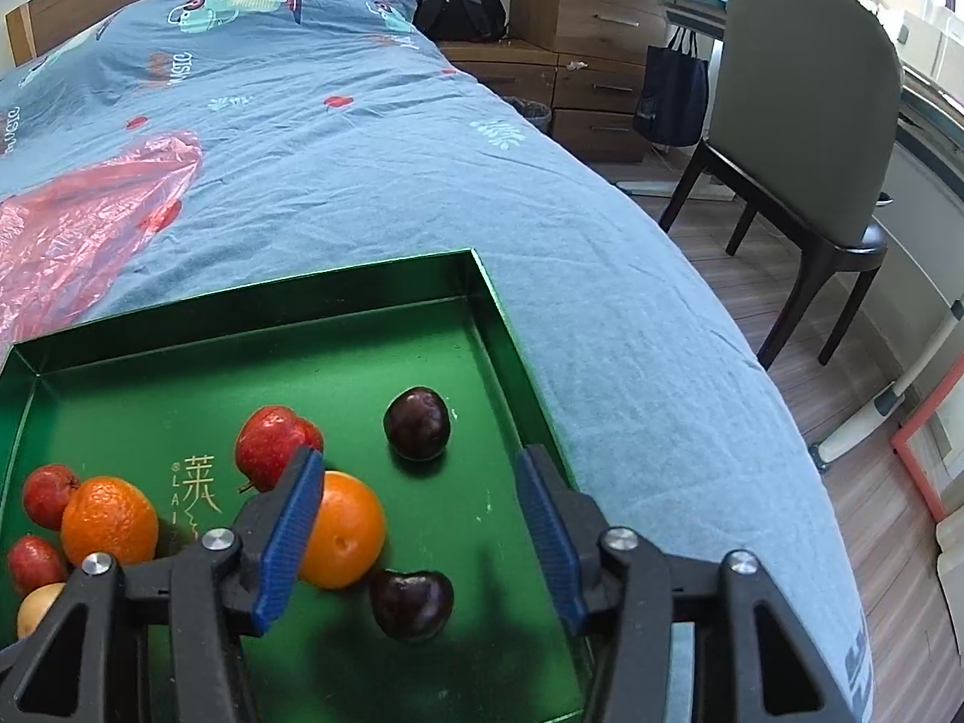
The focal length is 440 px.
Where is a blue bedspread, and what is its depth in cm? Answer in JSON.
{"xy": [343, 139], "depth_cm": 40.5}
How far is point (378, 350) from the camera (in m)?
0.215
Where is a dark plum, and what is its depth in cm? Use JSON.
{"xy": [418, 427], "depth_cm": 16.3}
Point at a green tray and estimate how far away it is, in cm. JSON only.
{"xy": [146, 398], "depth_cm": 19.7}
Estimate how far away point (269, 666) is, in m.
0.119
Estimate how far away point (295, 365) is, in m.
0.210
